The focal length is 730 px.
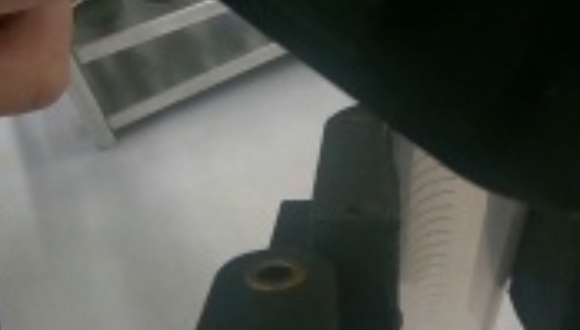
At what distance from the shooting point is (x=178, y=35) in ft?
0.888

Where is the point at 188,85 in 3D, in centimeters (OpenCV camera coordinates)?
(-3.5, -2.8, 26.6)

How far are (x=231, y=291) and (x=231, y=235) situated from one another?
14.9cm

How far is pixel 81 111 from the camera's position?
254 mm

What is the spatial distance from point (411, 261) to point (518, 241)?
1.6 cm

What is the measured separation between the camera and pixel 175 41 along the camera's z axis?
270mm

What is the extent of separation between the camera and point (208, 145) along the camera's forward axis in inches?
10.24

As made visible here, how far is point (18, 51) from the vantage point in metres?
0.118

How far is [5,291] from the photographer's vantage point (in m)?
0.233

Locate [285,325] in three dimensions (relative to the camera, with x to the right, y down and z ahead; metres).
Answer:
(0.000, 0.017, 0.078)

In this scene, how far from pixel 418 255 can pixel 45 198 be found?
0.592 ft

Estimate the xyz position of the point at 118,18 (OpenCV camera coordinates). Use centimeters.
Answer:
(-5.4, -4.8, 24.6)

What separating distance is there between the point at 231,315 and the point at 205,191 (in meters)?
0.167

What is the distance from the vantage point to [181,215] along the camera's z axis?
0.242m

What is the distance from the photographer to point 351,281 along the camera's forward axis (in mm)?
92

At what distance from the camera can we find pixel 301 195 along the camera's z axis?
0.238 metres
